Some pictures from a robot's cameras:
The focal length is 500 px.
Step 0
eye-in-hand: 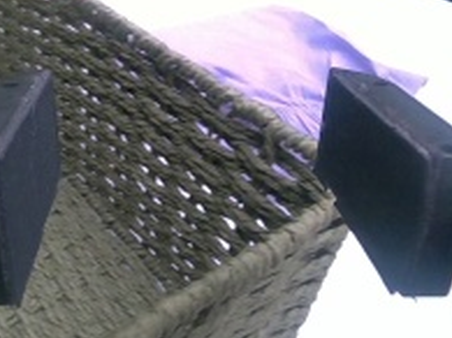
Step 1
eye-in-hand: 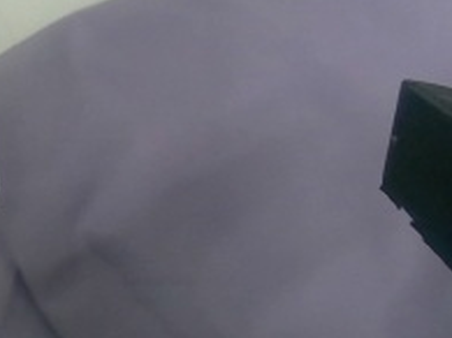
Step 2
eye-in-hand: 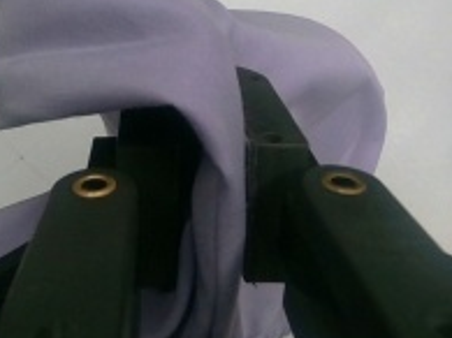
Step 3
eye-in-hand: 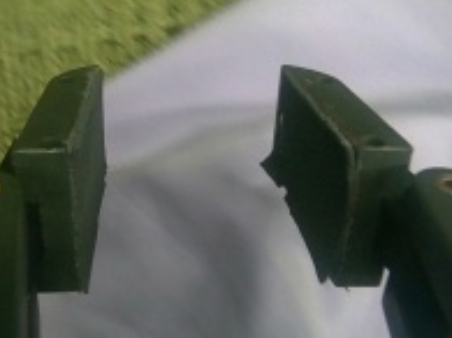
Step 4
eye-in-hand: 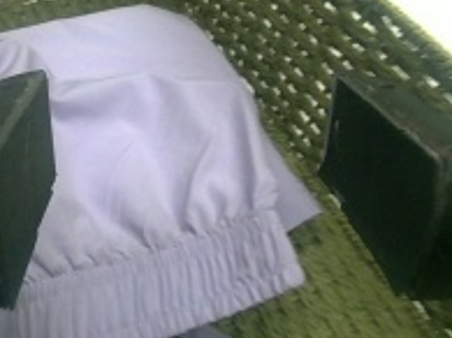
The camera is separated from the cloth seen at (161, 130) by 26.0 cm.
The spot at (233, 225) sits 23.6 cm from the camera.
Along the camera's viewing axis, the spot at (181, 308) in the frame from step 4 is 21.4 cm out.
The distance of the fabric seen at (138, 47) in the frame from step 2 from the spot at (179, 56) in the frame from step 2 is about 0.8 cm.
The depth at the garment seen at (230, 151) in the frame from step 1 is 14.5 cm.
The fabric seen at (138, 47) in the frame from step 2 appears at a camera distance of 8.8 cm.
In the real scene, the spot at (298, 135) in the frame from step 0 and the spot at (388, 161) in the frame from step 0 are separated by 7.1 cm, point to point.
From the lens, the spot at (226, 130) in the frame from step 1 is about 14.7 cm away.
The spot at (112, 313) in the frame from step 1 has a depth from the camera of 13.7 cm.
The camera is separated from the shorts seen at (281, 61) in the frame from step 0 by 42.4 cm.
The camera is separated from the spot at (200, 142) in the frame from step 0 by 19.2 cm.
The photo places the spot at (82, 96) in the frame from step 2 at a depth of 8.5 cm.
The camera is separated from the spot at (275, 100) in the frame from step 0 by 36.8 cm.
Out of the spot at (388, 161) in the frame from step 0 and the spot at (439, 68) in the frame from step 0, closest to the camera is the spot at (388, 161) in the frame from step 0.
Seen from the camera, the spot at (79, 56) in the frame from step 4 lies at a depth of 28.3 cm.
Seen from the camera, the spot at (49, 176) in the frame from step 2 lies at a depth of 30.4 cm.
